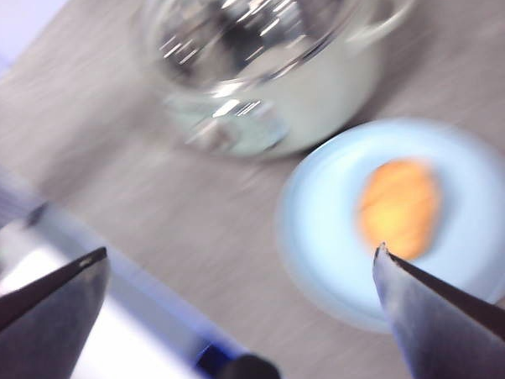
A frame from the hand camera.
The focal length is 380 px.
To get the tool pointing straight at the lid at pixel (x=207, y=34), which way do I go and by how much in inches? 1.7 in to the left, 3.0 in up
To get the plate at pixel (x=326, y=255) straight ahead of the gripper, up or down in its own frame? down
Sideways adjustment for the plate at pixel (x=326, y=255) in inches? 3.2 in to the right
